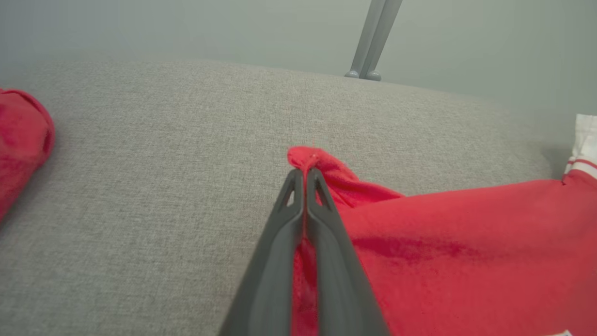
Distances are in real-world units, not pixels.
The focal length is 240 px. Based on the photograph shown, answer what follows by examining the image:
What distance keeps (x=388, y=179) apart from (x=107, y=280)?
0.596 ft

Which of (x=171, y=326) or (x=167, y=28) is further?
(x=167, y=28)

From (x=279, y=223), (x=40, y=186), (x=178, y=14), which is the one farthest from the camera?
(x=178, y=14)

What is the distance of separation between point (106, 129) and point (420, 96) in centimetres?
33.2

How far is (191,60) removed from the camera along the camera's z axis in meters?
0.28

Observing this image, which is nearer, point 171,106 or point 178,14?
point 171,106

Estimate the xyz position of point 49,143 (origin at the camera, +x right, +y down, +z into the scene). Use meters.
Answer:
(-0.166, -0.016, 0.148)

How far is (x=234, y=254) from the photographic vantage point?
0.421ft

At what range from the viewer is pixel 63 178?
0.468 ft

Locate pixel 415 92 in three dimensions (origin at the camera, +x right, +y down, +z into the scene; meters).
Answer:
(0.153, -0.099, 0.307)

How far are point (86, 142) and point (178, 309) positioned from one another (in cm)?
13.9

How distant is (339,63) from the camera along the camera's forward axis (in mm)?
598

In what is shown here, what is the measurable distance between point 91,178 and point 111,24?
0.56m

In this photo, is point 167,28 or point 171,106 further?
point 167,28

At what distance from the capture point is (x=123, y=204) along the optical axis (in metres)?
0.14

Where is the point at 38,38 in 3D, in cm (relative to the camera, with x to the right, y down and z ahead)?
(-61.5, -30.6, 50.6)

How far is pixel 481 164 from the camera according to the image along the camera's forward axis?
0.689 ft

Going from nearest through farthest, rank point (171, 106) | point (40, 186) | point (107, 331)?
point (107, 331) < point (40, 186) < point (171, 106)

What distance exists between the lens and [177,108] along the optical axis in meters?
0.20

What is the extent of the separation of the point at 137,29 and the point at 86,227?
0.58 m

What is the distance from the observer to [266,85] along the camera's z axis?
25.4 cm

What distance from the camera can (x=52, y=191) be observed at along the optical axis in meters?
0.14

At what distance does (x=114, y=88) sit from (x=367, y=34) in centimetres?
53.4
